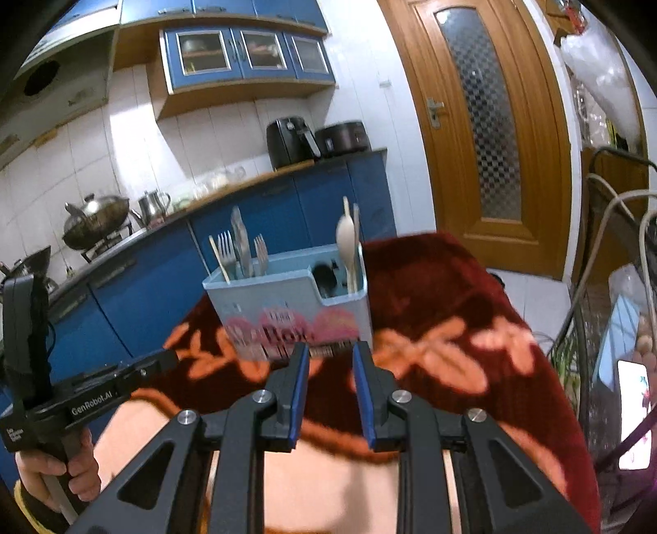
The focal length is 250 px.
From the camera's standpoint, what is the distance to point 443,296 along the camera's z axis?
1.058 feet

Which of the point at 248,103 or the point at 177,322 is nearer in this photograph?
the point at 177,322

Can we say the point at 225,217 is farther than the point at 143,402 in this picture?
Yes

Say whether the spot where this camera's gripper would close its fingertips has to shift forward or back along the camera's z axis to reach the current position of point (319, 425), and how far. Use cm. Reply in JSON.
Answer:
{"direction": "forward", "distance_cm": 7.8}

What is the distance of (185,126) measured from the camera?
0.965 meters

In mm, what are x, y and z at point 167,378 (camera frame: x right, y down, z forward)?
(-248, 144, 308)

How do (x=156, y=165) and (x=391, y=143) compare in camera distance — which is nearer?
(x=156, y=165)

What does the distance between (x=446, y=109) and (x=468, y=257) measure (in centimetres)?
116.0

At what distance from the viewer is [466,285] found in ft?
1.046

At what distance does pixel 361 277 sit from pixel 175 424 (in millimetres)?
246

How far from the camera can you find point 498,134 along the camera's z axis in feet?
2.993

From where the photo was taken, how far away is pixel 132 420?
23.9 cm

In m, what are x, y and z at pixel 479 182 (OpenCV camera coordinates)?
(0.831, -0.570, 1.131)

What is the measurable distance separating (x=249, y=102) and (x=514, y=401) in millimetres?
1730

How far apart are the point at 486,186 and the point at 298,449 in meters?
1.465

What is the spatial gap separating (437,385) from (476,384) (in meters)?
0.040

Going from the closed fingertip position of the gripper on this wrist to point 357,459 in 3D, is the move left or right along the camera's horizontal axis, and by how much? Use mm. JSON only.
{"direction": "right", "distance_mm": 22}

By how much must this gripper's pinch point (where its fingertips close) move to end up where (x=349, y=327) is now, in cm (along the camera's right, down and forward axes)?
(2.1, 1.0, 14.4)

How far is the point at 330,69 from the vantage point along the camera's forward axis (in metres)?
1.216

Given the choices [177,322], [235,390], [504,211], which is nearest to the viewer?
[235,390]

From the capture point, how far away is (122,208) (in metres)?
0.637

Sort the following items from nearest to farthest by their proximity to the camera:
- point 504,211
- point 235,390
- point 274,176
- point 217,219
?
point 235,390, point 217,219, point 274,176, point 504,211

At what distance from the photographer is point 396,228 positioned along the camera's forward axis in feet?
5.480

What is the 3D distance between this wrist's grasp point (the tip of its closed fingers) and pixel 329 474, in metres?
0.121

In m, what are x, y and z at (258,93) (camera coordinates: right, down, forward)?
(-0.406, -1.105, 1.097)

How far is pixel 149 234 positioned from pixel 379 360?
0.693 m

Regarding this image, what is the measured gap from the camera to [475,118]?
940 mm
